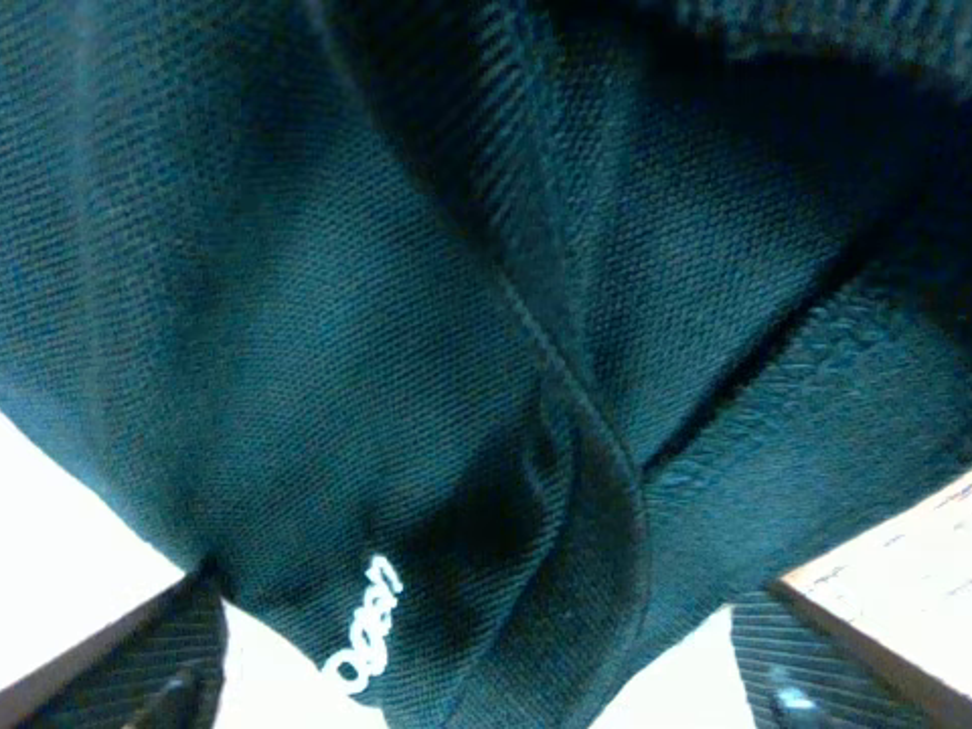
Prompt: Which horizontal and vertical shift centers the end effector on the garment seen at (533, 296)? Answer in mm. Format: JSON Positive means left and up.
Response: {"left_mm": -4, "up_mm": 49}

